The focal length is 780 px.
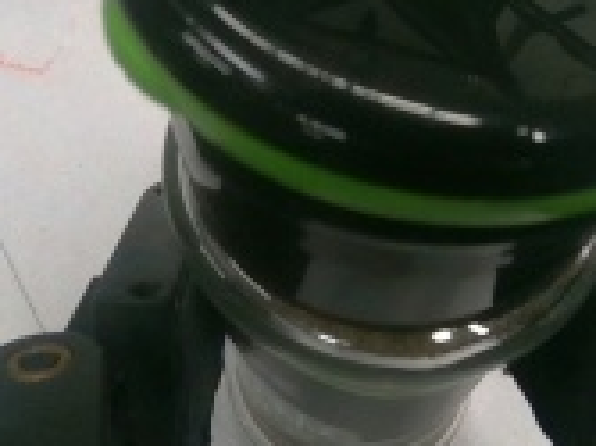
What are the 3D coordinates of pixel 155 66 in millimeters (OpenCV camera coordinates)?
(-7, -8, 37)

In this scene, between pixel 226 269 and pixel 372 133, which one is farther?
pixel 226 269

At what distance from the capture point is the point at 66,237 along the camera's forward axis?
0.155 meters

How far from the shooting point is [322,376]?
2.44 inches

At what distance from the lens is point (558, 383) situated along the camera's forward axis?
8.4 centimetres

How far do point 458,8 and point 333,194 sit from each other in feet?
0.034

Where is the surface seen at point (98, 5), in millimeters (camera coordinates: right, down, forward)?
(-47, -52, 181)

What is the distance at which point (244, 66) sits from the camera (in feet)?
0.114

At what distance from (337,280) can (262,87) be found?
1.8 centimetres

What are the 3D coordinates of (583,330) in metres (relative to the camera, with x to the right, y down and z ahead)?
(0.028, 0.010, 0.077)

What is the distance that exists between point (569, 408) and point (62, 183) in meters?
0.113

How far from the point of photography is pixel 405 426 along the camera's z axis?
0.084m

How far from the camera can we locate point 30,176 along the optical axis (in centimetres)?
16.1

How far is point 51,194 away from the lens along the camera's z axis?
15.9cm

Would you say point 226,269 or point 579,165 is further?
point 226,269

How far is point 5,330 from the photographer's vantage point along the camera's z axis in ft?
0.480

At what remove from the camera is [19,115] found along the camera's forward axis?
0.167m

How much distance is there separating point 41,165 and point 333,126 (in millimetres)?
140

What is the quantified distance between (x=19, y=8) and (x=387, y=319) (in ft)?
0.514
